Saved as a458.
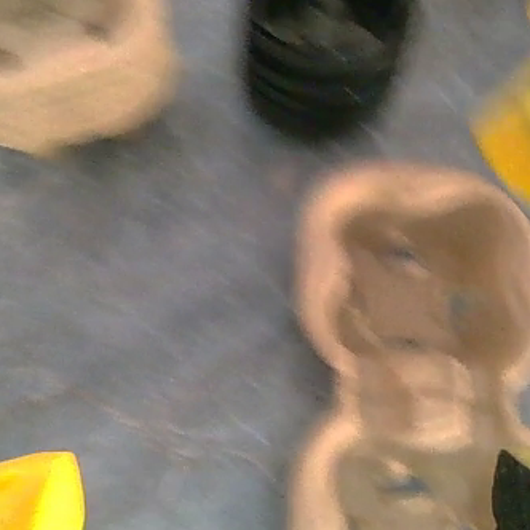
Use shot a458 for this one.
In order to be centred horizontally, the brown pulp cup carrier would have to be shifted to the right.
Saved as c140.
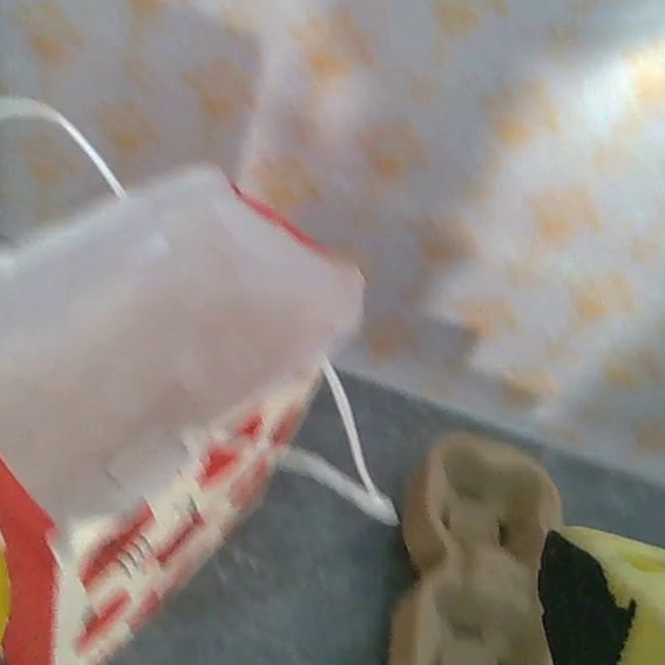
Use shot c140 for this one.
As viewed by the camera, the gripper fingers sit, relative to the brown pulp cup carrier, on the left.
